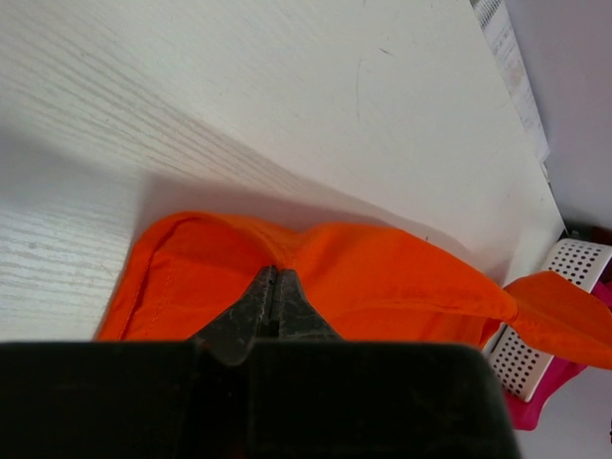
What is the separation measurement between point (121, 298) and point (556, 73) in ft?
1.529

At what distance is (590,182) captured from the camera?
0.600 metres

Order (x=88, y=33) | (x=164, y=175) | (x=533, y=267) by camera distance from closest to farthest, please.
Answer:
(x=88, y=33), (x=164, y=175), (x=533, y=267)

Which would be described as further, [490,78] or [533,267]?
[533,267]

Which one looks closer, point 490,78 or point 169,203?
point 169,203

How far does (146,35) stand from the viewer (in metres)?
0.163

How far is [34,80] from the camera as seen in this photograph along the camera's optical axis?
0.143m

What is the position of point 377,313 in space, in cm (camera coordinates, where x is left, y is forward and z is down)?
(-6.4, 35.7, 7.6)

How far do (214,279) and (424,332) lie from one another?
0.290 metres

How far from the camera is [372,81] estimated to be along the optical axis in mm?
263

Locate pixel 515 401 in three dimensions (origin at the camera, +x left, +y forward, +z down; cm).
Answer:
(-34.6, 64.8, 28.6)

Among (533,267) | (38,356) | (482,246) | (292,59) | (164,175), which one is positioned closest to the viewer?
(38,356)

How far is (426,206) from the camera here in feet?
1.210

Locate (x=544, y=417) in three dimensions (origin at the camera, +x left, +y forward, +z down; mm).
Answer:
(-497, 815, 392)

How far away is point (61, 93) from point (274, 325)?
0.132 m

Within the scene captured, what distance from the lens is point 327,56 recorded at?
230 mm

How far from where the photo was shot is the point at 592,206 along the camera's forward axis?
66.8 cm

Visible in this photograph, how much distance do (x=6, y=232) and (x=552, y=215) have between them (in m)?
0.732

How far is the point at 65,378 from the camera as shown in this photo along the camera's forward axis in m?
0.032

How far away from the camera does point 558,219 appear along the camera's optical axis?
0.685m

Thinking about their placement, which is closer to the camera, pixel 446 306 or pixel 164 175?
pixel 164 175

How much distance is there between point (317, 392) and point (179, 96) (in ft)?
0.587

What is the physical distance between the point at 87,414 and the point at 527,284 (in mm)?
571
